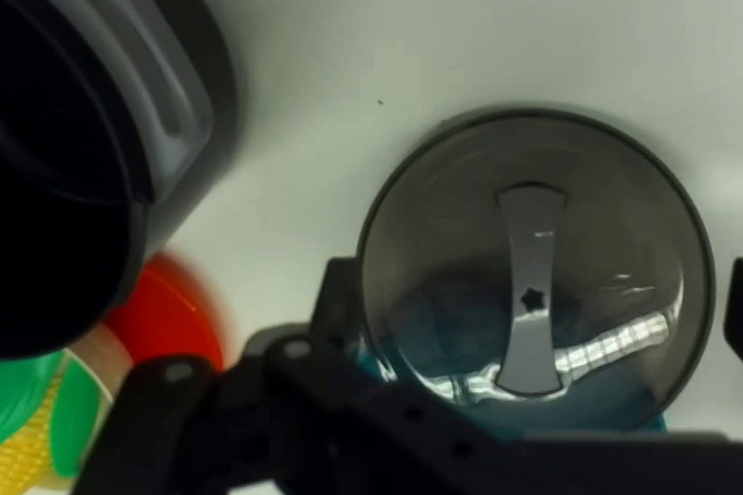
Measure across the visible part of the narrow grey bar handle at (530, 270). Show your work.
Actual span ≈ 7.2 cm
Edges: (530, 395), (531, 184)
Span in pixels = √((531 - 530)² + (395 - 184)²) = 211 px
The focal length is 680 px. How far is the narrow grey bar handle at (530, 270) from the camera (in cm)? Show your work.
Depth = focal length × actual span / span in pixels = 680 × 7.2 / 211 = 23.2 cm
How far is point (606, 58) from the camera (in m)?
0.206
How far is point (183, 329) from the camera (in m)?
0.261
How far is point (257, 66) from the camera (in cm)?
22.4
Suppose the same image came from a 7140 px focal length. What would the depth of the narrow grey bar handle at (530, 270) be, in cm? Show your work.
Depth = focal length × actual span / span in pixels = 7140 × 7.2 / 211 = 243.6 cm
